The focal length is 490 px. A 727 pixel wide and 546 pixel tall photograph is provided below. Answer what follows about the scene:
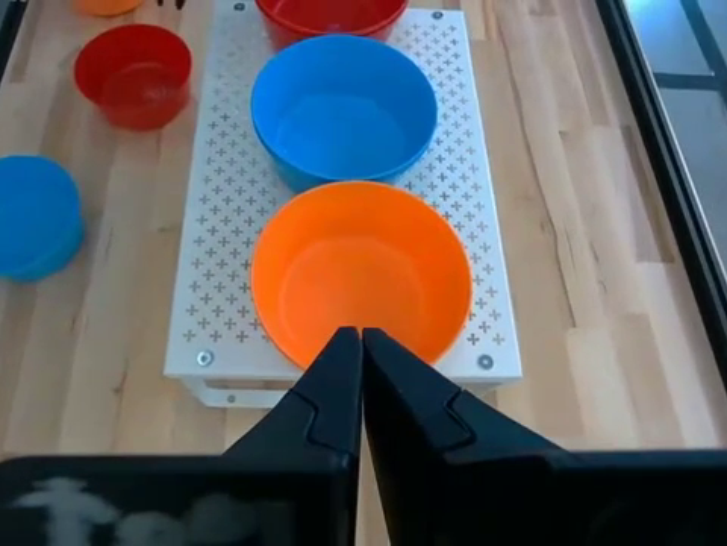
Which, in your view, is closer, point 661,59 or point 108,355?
point 108,355

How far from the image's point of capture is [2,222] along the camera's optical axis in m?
0.439

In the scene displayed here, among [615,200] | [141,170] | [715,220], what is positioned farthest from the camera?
[715,220]

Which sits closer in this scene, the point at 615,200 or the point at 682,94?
the point at 615,200

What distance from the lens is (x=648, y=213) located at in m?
0.539

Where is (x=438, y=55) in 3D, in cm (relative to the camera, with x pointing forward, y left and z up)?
(41.3, -6.1, 18.0)

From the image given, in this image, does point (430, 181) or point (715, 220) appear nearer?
point (430, 181)

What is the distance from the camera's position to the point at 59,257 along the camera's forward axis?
41.8cm

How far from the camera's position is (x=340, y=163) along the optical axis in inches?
13.41

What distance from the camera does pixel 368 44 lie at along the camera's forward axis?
1.096 feet

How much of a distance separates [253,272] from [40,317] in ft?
0.946

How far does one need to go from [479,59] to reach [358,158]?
34.7 centimetres

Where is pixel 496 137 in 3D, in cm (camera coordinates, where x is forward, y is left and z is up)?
(55.8, -14.5, 15.0)

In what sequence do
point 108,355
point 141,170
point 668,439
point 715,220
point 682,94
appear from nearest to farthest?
1. point 108,355
2. point 668,439
3. point 141,170
4. point 715,220
5. point 682,94

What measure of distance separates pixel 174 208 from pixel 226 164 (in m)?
0.157

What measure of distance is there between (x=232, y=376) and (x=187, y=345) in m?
0.034

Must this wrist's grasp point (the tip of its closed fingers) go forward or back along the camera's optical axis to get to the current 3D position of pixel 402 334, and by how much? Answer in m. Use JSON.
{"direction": "forward", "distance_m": 0.174}

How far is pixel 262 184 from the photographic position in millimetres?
342

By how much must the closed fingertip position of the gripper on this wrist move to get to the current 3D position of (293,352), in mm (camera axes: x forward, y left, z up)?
(141, 38, -22)

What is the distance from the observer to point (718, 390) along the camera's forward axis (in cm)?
46.6

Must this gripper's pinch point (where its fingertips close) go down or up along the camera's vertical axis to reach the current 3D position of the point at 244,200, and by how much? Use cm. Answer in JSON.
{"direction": "up", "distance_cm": 6.8}

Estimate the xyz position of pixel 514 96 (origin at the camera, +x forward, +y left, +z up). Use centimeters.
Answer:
(58.5, -17.3, 20.5)

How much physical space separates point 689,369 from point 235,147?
1.461ft

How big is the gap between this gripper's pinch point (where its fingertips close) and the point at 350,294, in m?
0.181

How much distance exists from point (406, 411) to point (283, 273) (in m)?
0.217

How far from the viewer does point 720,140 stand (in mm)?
1753

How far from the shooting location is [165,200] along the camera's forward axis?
47.6 cm
